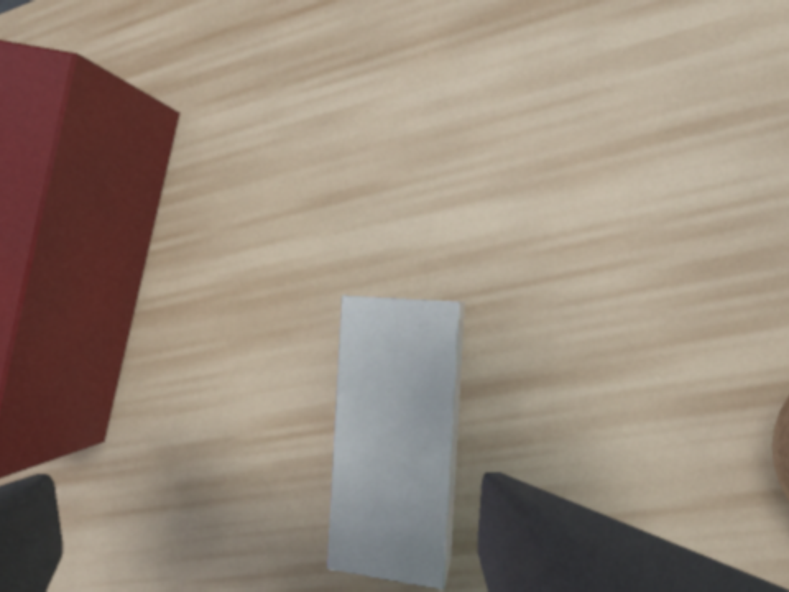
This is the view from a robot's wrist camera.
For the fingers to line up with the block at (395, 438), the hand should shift 2.5 cm to the right.
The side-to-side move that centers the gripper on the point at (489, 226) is 5.0 cm to the right.
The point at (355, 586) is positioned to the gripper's right.
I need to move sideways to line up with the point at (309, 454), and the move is 0.5 cm to the right.
